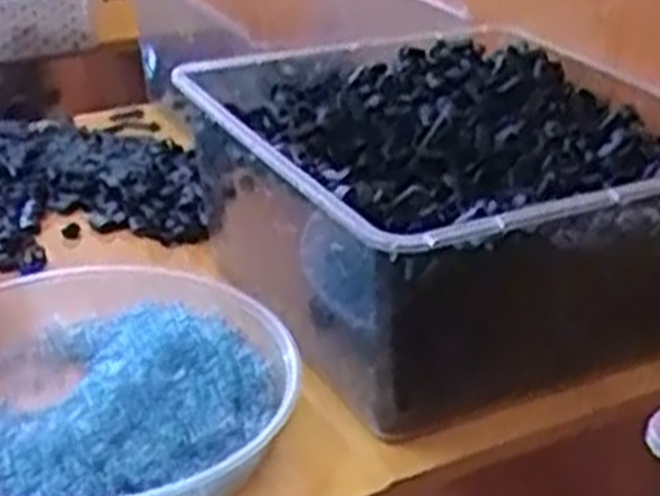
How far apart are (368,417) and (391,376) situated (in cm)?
3.1

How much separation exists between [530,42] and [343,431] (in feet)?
1.232

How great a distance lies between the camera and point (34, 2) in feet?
4.253

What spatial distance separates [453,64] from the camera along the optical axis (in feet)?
2.731

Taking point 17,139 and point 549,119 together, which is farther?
point 17,139

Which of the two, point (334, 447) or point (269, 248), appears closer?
point (334, 447)

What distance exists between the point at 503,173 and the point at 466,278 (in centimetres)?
16.2

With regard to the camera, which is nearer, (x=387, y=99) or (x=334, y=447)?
(x=334, y=447)

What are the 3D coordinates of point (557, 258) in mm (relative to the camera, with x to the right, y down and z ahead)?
(130, 6, 641)

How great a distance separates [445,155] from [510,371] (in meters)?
0.163

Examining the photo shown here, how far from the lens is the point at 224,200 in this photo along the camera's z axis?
864mm

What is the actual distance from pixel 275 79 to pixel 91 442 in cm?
32.3

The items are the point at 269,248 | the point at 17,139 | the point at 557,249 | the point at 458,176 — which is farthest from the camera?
the point at 17,139

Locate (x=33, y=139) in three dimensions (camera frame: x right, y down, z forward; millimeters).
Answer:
(-272, -99, 1008)

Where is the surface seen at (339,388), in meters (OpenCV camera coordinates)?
(0.005, 0.083, 0.660)

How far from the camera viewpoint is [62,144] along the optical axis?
3.268 ft

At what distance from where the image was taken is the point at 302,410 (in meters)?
0.656

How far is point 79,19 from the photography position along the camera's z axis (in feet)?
4.369

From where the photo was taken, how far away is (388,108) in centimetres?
80.3

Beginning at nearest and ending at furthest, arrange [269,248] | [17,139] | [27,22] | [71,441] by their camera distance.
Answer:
[71,441], [269,248], [17,139], [27,22]

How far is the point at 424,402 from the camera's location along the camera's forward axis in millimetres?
660

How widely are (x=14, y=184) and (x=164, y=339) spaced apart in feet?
1.121

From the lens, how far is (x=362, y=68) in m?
0.833
